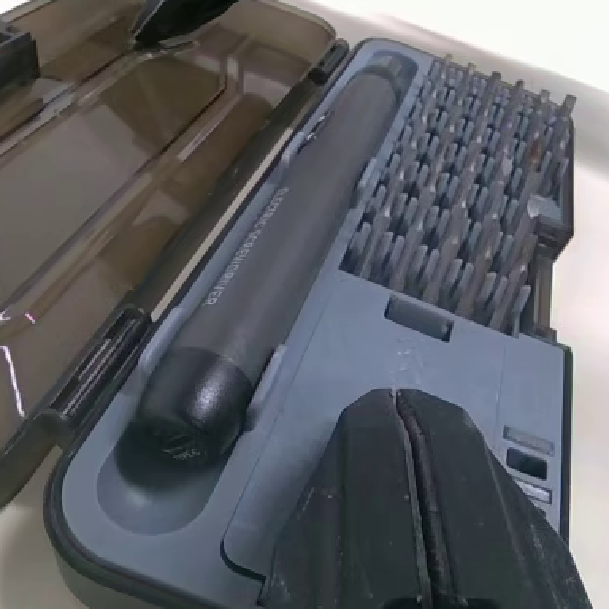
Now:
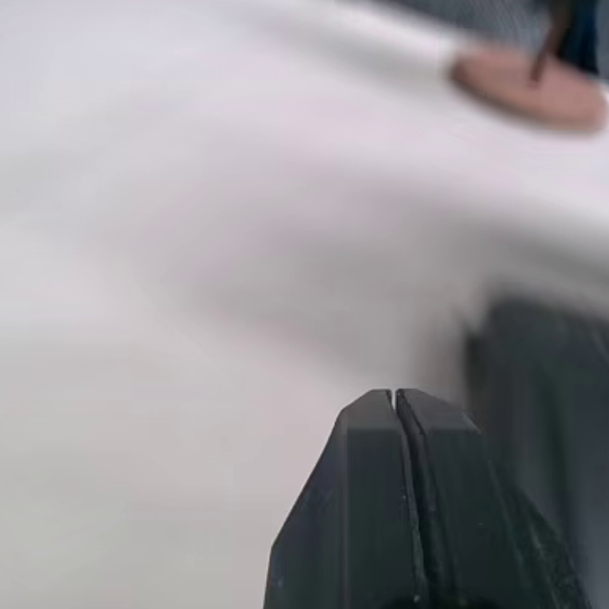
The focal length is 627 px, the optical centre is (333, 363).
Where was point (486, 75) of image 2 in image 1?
out of view
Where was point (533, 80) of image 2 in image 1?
out of view
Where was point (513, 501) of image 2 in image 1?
on the gripper
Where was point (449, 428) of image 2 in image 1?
on the gripper
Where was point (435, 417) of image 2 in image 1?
on the gripper
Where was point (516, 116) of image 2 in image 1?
out of view
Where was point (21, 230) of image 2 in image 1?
out of view
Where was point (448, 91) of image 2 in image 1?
out of view
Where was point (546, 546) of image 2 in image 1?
on the gripper
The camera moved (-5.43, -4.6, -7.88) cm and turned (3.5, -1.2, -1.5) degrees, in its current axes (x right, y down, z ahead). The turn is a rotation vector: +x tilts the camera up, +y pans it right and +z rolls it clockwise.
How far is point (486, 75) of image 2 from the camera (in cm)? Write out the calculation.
Same point in image 1: out of view, so can't triangulate
Depth ≈ 50.2 cm
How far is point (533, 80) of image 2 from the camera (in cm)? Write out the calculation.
Same point in image 1: out of view, so can't triangulate
Depth ≈ 51.2 cm
